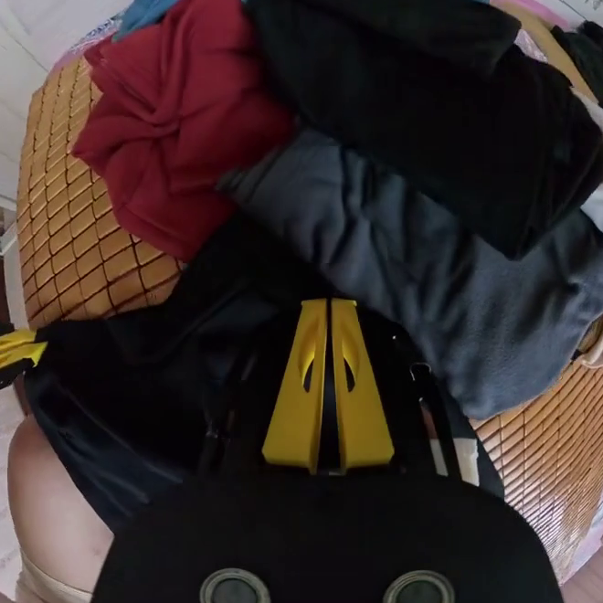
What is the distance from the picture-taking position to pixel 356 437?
0.061 metres

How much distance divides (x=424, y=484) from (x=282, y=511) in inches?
1.21

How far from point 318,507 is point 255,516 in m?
0.013

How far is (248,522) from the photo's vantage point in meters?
0.041

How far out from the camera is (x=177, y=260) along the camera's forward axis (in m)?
0.189

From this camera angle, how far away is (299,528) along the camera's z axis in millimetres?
39

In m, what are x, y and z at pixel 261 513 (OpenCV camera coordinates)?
(-0.009, 0.043, 0.042)

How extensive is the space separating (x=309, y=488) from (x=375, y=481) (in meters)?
0.014

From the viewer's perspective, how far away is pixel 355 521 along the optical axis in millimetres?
39

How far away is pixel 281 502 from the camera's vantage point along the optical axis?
44 millimetres

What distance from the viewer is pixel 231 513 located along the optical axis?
0.042 meters

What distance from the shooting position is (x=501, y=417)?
187 mm

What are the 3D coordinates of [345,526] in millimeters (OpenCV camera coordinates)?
(7, 44, 38)

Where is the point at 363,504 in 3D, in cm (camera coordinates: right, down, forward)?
(1.1, 4.2, 4.2)

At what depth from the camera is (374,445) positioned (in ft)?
0.191
